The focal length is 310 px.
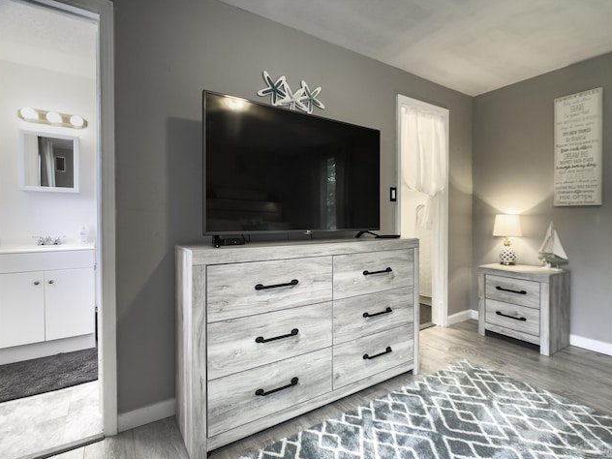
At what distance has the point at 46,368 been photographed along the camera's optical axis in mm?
2352

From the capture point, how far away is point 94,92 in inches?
122

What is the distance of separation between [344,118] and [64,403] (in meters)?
2.69

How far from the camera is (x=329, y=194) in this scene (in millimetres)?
2069

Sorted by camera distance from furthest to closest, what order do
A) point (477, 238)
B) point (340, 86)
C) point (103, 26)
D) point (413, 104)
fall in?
point (477, 238), point (413, 104), point (340, 86), point (103, 26)

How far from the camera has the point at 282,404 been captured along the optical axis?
163 centimetres

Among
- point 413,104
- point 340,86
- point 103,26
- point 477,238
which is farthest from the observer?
point 477,238

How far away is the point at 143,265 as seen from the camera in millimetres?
1714

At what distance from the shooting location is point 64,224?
2.95m

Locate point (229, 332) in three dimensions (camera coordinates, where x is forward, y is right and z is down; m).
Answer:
(1.46, -0.36, 0.48)

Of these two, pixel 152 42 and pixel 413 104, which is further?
pixel 413 104

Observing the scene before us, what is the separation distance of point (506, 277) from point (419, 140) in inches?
58.5

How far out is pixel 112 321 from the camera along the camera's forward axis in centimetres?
162

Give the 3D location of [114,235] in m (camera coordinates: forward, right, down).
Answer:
(1.63, -1.00, 0.03)

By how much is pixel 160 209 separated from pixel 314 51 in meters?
1.59

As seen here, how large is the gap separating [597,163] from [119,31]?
361 cm

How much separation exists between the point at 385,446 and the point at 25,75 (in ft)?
13.0

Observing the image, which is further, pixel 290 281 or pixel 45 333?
pixel 45 333

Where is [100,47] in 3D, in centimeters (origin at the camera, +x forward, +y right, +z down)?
(158, -105, -92)

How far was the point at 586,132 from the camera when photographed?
2683mm

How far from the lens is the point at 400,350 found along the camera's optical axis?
214 cm

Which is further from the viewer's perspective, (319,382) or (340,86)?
(340,86)

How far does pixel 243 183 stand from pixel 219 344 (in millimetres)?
831
